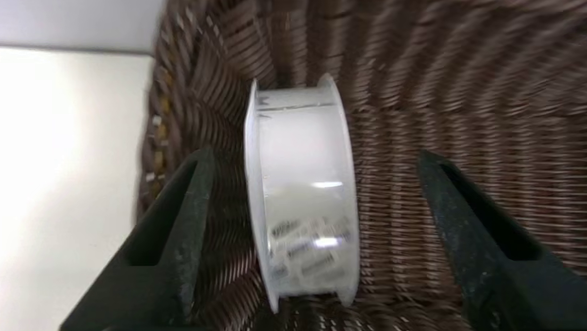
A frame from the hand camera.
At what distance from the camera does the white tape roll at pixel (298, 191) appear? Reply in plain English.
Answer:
The camera is separated from the white tape roll at pixel (298, 191) by 12.6 cm.
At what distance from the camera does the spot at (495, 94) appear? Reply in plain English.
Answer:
The camera is separated from the spot at (495, 94) by 21.7 cm.
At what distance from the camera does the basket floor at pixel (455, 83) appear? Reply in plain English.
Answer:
The camera is separated from the basket floor at pixel (455, 83) by 20.8 cm.
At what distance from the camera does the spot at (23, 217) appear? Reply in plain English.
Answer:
The camera is separated from the spot at (23, 217) by 24.0 cm.
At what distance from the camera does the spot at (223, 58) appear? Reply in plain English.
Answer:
The camera is separated from the spot at (223, 58) by 17.4 cm.
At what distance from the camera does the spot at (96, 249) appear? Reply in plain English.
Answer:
The camera is separated from the spot at (96, 249) by 23.7 cm.
